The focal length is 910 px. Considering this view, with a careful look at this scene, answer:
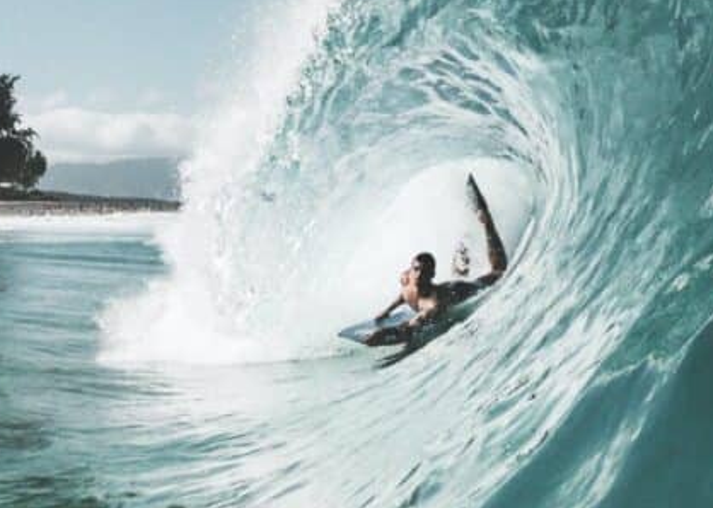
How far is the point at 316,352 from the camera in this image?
9859mm

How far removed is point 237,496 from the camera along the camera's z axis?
5.17 meters

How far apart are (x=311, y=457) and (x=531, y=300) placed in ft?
5.67

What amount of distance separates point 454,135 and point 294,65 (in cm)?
210

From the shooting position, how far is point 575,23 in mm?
6958

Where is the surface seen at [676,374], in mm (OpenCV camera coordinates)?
(1206, 444, 3381)

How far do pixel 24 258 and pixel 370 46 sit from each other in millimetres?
20301

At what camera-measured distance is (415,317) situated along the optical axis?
8.10 meters

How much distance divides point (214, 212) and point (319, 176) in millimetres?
1878

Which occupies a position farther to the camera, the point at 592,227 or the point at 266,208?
the point at 266,208

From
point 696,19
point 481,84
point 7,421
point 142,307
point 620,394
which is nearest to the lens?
point 620,394

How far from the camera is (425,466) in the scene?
4247 millimetres

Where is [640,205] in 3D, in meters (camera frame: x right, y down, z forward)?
(1.63, -0.28, 5.07)

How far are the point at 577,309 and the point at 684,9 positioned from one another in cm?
220

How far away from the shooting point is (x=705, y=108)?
16.1ft

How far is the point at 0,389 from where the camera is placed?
8.50 m

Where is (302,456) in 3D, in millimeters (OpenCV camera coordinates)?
(-299, 1183, 5650)

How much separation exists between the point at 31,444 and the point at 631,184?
4.42 metres

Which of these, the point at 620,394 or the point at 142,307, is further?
the point at 142,307

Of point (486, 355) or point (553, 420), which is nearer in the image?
point (553, 420)

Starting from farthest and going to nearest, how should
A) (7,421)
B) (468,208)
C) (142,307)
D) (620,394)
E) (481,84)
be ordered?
(142,307) > (468,208) > (481,84) > (7,421) > (620,394)

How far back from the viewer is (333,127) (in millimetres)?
10657

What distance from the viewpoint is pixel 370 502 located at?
4137mm
